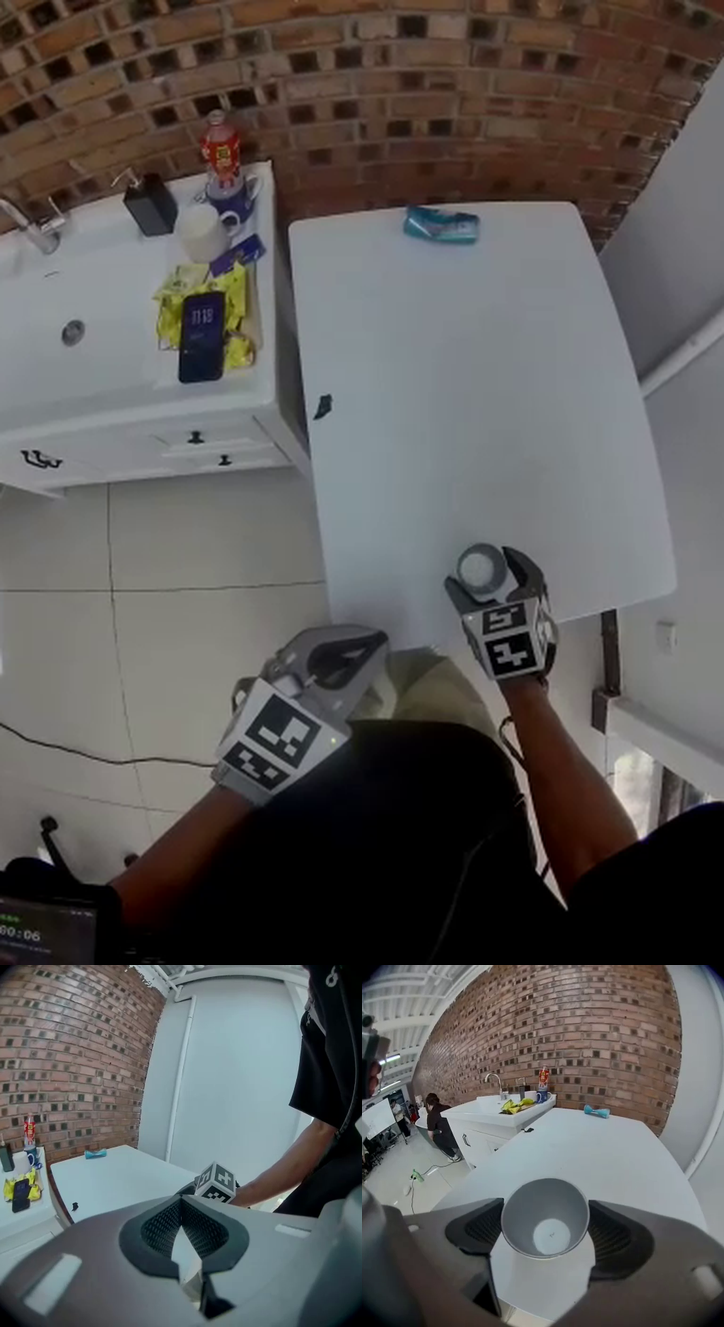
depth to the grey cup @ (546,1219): 10.1 centimetres
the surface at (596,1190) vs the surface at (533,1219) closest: the surface at (533,1219)
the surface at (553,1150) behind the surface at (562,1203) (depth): 21.2 centimetres
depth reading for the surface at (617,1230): 4.6 centimetres
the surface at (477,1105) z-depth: 105.7 centimetres
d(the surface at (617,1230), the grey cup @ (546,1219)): 7.4 centimetres
